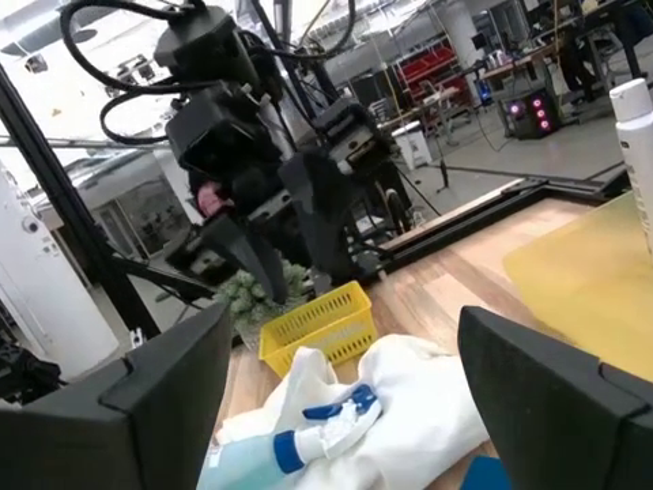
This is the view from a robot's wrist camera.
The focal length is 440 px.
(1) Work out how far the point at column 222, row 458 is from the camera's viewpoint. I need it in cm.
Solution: 36.4 centimetres.
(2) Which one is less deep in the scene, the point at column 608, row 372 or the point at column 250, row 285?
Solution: The point at column 608, row 372.
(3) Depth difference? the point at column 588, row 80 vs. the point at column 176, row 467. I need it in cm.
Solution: 441.4 centimetres.
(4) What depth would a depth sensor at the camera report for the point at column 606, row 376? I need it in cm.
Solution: 7.1 centimetres.
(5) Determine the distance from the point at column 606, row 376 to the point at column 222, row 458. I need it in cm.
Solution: 35.7 centimetres.
